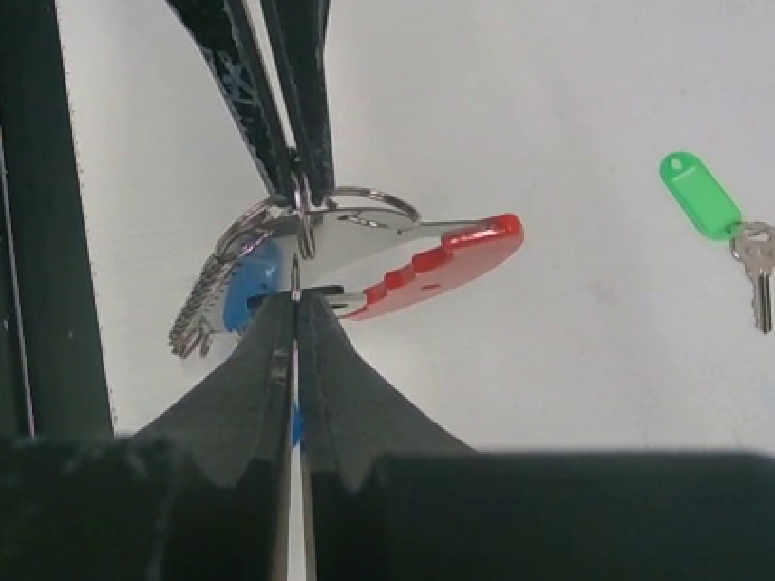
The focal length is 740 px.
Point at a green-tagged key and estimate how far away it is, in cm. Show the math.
Position in the image: (686, 177)
Edges: (668, 155), (732, 237)
Size in the image = sqrt((732 - 668)^2 + (237 - 155)^2) = 104 px
Real size ≈ 4.9 cm
Depth = focal length * real size / size in the image = 740 * 4.9 / 104 = 34.9 cm
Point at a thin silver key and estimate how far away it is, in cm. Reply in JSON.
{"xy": [758, 249], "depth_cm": 35.0}
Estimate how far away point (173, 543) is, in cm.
3.5
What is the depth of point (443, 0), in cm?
38.4
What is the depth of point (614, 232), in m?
0.351
